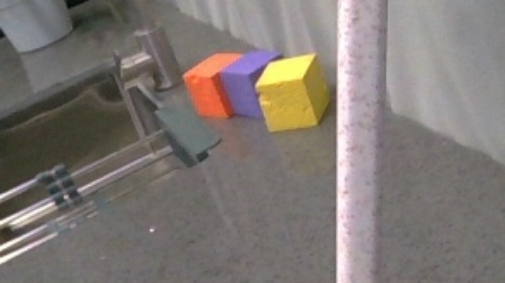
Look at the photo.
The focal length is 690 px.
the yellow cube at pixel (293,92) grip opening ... 7.4 centimetres
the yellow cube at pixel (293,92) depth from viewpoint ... 73.3 centimetres
